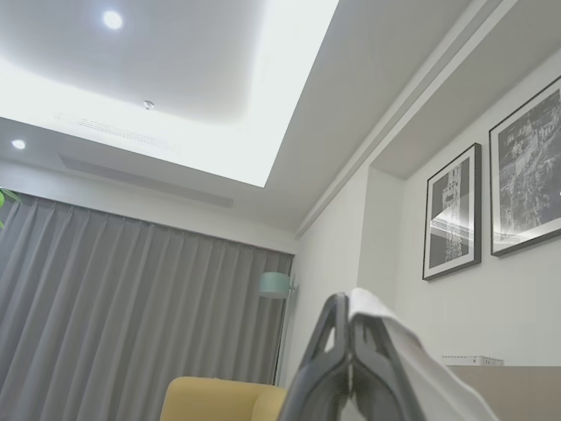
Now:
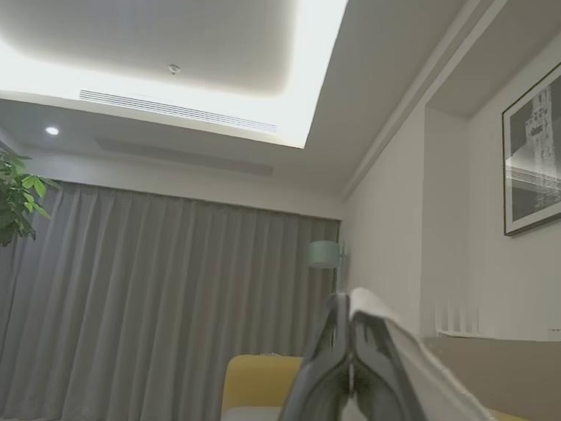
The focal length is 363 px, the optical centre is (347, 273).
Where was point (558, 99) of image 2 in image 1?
[465, 175]
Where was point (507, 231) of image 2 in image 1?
[424, 276]
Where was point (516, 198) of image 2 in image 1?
[432, 250]
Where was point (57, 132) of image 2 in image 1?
[23, 146]
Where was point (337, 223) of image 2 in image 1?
[290, 257]
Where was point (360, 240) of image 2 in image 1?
[308, 274]
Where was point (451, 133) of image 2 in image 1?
[389, 190]
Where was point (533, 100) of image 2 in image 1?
[449, 174]
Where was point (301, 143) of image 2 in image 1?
[262, 183]
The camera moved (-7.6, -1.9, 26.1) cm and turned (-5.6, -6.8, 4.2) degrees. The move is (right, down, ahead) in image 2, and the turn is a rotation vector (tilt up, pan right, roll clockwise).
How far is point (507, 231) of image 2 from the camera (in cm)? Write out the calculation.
Match in image 1: (424, 276)
Lens distortion: small
With the camera's turn undone = (424, 276) rotated by (5.6, 6.8, -4.2) degrees = (470, 232)
Shift in x = 470 - 507 = -37 px
Pixels from centre = 470 - 347 = 123 px
Depth = (focal length × move right - pixels from centre × move ahead) / shift = (363 × (-7.6) - 123 × 26.1) / (-37) = (-2758.8 - 3210.3) / (-37) = -5969.1 / (-37) = 161.3 cm
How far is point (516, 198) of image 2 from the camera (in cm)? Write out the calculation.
Match in image 1: (432, 250)
Lens distortion: small
With the camera's turn undone = (432, 250) rotated by (5.6, 6.8, -4.2) degrees = (477, 204)
Shift in x = 477 - 516 = -39 px
Pixels from centre = 477 - 347 = 130 px
Depth = (focal length × move right - pixels from centre × move ahead) / shift = (363 × (-7.6) - 130 × 26.1) / (-39) = (-2758.8 - 3393) / (-39) = -6151.8 / (-39) = 157.7 cm
